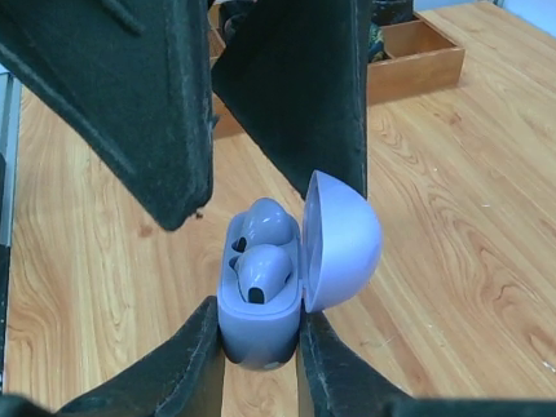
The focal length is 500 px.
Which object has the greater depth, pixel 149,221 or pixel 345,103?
Pixel 149,221
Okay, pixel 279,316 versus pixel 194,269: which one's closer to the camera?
Pixel 279,316
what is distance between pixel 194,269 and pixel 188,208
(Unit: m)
0.322 m
